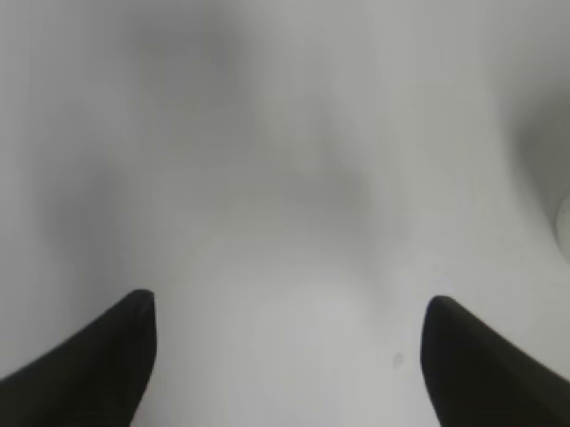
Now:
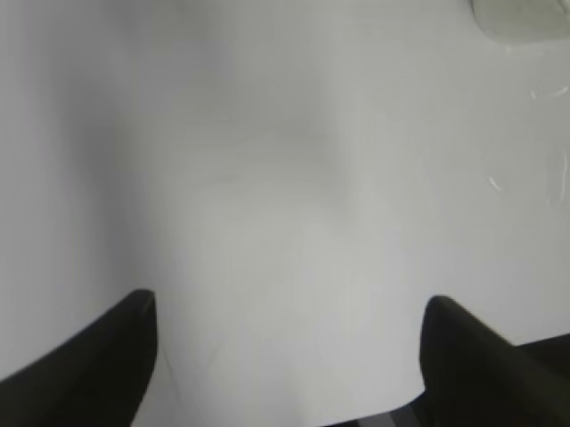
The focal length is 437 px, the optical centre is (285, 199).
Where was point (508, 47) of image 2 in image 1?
out of view
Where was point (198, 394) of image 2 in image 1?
out of view
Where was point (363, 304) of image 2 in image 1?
out of view
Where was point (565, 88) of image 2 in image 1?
out of view
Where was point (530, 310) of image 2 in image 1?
out of view
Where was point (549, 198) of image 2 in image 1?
out of view
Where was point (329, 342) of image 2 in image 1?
out of view
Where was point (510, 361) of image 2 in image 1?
on the gripper
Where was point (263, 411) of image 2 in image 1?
out of view
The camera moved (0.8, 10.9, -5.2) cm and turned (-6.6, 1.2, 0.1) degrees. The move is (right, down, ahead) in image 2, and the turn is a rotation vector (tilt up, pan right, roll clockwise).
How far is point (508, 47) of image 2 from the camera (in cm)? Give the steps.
In image 1: out of view, so can't triangulate
Depth ≈ 26.0 cm
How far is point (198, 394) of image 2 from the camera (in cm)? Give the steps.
In image 1: out of view, so can't triangulate
Depth ≈ 28.4 cm
